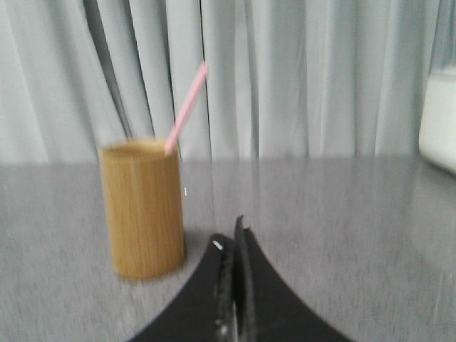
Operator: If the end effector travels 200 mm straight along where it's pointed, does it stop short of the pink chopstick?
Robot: yes
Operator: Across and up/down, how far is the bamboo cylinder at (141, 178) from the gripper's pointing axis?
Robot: 87 mm to the left and 64 mm down
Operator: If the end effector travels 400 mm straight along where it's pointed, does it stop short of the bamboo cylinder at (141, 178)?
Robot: no
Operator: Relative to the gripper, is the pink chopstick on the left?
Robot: yes
